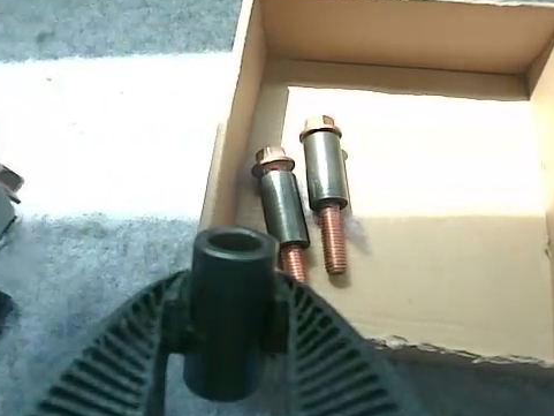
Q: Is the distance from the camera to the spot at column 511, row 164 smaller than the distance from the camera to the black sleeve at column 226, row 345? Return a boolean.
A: False
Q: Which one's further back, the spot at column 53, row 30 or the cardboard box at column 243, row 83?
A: The spot at column 53, row 30.
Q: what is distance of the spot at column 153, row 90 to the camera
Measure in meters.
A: 0.28 m.
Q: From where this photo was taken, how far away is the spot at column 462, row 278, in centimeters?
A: 23 cm.
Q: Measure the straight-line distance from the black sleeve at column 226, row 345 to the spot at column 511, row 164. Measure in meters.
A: 0.19 m.
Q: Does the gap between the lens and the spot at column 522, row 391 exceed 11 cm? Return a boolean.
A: True
